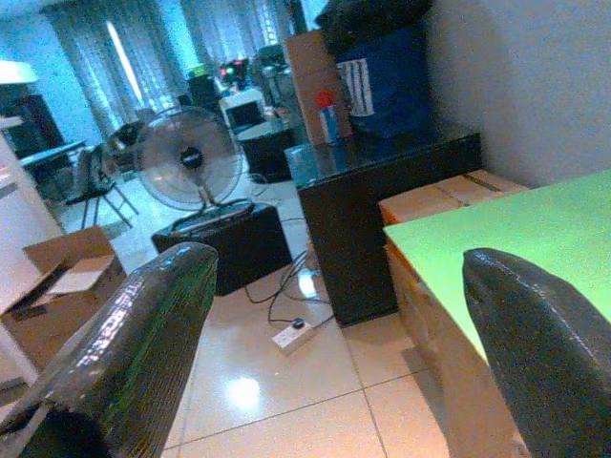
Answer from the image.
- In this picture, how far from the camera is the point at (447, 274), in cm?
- 53.6 cm.
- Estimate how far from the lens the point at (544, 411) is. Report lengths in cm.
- 7.0 cm.
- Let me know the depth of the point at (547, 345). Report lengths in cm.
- 6.9 cm.
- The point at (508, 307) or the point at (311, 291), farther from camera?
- The point at (311, 291).
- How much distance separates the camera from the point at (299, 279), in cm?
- 157.1 cm.
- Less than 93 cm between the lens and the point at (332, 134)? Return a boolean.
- False
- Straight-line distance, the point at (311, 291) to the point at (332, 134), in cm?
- 58.6 cm.
